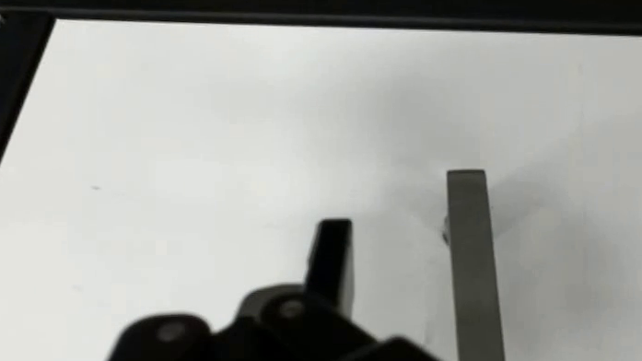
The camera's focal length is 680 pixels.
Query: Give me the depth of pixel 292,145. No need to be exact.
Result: about 24 cm
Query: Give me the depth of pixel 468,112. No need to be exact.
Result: about 23 cm
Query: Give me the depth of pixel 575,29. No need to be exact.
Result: about 24 cm
